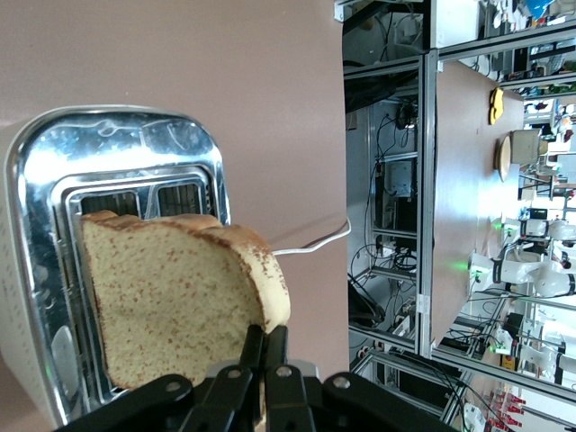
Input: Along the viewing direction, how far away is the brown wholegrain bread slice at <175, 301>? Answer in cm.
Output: 17.9 cm.
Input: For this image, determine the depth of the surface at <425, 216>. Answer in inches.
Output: 51.4 in.
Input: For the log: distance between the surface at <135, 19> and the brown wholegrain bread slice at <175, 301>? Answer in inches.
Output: 14.5 in.
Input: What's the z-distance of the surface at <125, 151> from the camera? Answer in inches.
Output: 8.8 in.
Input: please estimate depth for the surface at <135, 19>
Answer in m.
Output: 0.398 m.
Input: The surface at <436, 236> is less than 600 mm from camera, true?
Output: No.
